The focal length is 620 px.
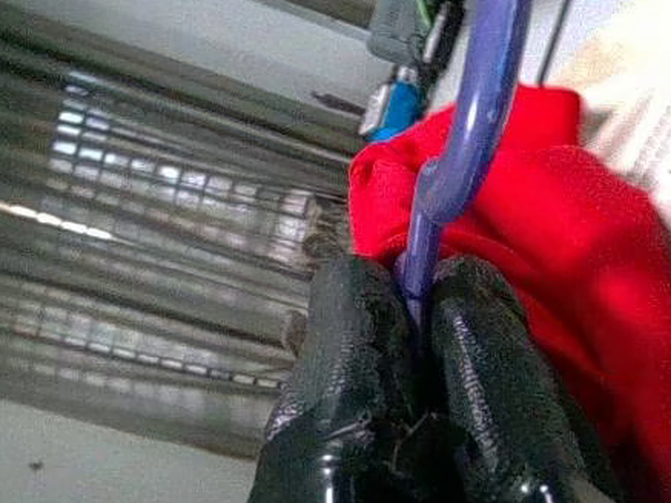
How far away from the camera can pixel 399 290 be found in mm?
82

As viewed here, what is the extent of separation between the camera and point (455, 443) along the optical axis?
63 millimetres

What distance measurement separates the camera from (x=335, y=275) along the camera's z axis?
0.267 ft

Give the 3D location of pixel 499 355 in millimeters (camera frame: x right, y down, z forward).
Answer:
(18, 11, 67)

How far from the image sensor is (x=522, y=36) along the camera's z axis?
59 millimetres

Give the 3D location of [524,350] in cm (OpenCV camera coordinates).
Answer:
(2.1, 1.1, 6.8)

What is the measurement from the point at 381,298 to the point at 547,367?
0.068ft

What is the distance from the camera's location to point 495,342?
0.225ft

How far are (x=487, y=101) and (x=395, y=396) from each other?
31 mm

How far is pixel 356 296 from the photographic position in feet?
0.248

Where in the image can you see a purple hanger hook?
(484,80)

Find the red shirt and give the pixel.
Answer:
[565,232]

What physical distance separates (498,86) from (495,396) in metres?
0.031

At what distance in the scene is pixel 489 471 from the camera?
0.192 ft

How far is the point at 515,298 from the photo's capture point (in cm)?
8.1

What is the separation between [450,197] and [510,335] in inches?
0.68
